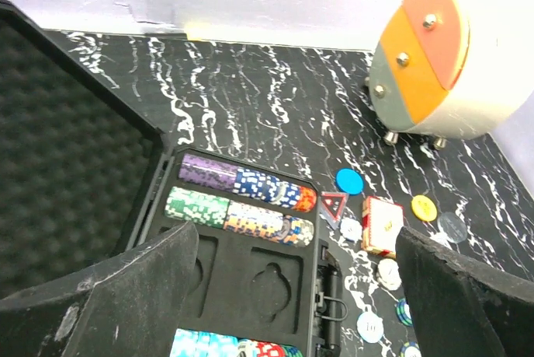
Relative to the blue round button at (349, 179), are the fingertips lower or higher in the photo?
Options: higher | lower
lower

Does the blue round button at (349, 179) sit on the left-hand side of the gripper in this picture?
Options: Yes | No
No

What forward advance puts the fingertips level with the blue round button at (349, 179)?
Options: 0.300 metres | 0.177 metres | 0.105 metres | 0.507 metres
0.300 metres

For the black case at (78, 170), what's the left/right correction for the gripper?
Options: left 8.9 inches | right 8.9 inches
left 8.9 inches

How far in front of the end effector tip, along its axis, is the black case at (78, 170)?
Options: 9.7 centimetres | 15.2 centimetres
15.2 centimetres

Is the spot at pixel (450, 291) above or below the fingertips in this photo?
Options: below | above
below

